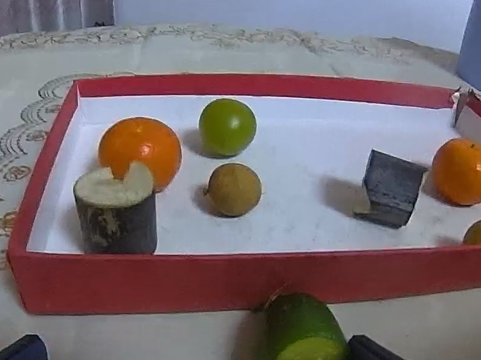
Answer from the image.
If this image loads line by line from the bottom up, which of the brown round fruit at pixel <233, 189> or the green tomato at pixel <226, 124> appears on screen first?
The brown round fruit.
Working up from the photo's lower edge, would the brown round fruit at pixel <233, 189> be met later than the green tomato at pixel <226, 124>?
No.
